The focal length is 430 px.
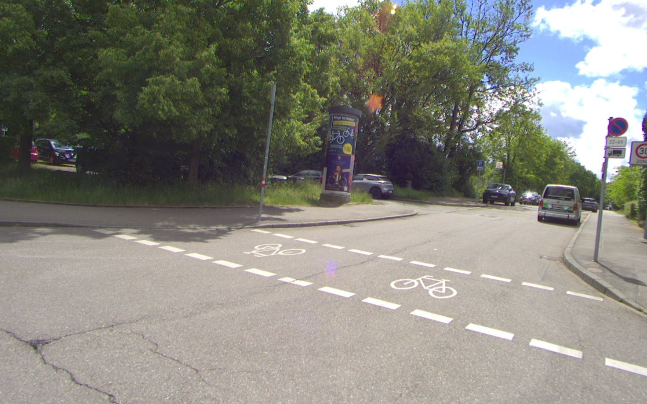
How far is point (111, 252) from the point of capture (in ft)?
24.6

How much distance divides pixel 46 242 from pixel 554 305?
859 centimetres

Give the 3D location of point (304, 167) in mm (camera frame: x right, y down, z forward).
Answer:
(-1641, -2794, 37033)

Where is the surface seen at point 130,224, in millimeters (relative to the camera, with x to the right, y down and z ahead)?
(-4502, 506, 10289)

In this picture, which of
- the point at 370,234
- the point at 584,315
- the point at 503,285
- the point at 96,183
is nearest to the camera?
the point at 584,315

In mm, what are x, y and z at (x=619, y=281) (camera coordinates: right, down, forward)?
(5593, 1441, 8065)

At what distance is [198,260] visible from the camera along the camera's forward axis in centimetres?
751

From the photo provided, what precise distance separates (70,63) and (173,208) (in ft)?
21.3

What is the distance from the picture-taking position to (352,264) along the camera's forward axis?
8207 millimetres

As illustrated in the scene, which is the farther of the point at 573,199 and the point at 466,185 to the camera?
the point at 466,185

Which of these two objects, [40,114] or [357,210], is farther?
[357,210]

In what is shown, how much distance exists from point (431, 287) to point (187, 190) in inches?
447

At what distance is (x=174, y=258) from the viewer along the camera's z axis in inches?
292

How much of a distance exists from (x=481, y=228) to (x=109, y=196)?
41.3 feet

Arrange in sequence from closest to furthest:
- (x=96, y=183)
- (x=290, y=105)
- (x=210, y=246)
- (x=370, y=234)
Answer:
(x=210, y=246) → (x=370, y=234) → (x=290, y=105) → (x=96, y=183)

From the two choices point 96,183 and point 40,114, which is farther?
point 96,183

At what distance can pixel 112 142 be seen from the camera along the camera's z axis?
47.3 feet

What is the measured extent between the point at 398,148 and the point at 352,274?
3358 cm

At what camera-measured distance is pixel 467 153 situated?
43.2m

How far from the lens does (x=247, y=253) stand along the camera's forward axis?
330 inches

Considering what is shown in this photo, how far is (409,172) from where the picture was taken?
35.6 metres

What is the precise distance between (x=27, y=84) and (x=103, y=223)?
5.76m

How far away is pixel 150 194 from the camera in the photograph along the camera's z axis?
46.6ft
